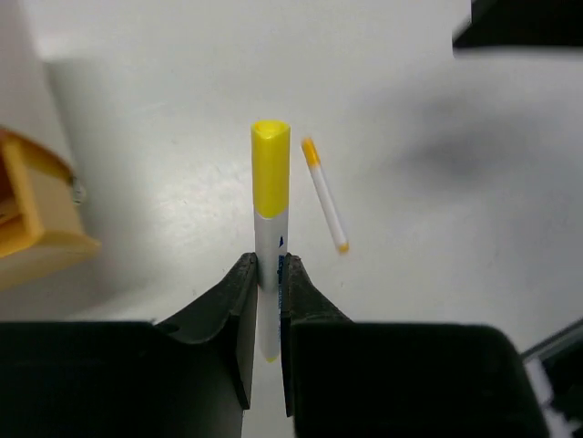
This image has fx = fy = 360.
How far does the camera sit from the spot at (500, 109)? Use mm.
About 411 millimeters
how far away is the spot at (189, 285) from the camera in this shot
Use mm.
About 341 millimeters
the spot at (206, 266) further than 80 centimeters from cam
No
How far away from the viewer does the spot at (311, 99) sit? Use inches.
About 14.9 inches
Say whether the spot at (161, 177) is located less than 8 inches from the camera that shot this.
No
